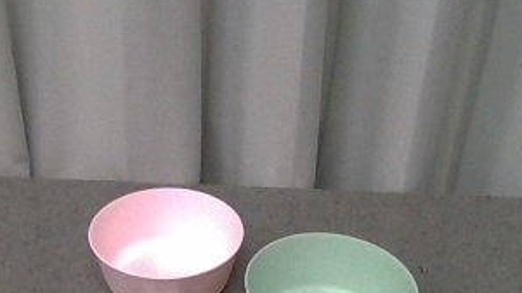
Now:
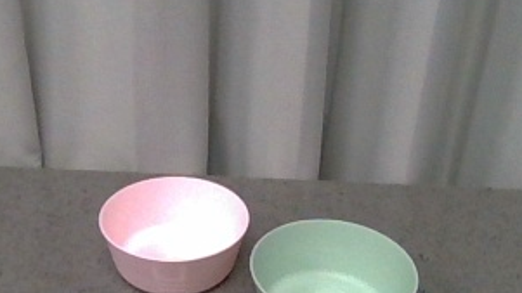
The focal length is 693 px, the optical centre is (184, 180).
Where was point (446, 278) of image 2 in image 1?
[446, 291]
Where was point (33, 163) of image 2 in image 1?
[22, 173]
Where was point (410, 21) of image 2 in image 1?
[407, 26]
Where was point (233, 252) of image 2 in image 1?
[227, 267]
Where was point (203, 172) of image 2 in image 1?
[196, 181]
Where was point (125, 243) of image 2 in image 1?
[116, 259]
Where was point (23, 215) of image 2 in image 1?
[11, 228]
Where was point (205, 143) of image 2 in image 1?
[198, 150]
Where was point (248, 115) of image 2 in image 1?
[242, 122]
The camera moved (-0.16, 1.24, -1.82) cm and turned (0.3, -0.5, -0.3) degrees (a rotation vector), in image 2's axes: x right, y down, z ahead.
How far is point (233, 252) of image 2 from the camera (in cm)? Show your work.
Match in image 1: (227, 267)
Lens distortion: small
With the camera's turn undone = (227, 267) rotated by (-0.3, 0.5, 0.3) degrees = (233, 271)
Disparity in y = 271 - 252 = 19 px
Pixels from centre = 271 - 180 = 91 px
Depth = (focal length · move down - pixels from centre · move ahead) / disparity = (693 · 1.24 - 91 · (-1.82)) / 19 = (859.32 - (-165.62)) / 19 = 1024.94 / 19 = 53.9 cm
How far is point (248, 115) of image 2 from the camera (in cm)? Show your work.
Match in image 1: (242, 122)
Lens distortion: small
With the camera's turn undone = (242, 122) rotated by (-0.3, 0.5, 0.3) degrees = (248, 126)
Disparity in y = 126 - 115 = 11 px
Pixels from centre = 126 - 180 = -54 px
Depth = (focal length · move down - pixels from centre · move ahead) / disparity = (693 · 1.24 - (-54) · (-1.82)) / 11 = (859.32 - 98.28) / 11 = 761.04 / 11 = 69.2 cm
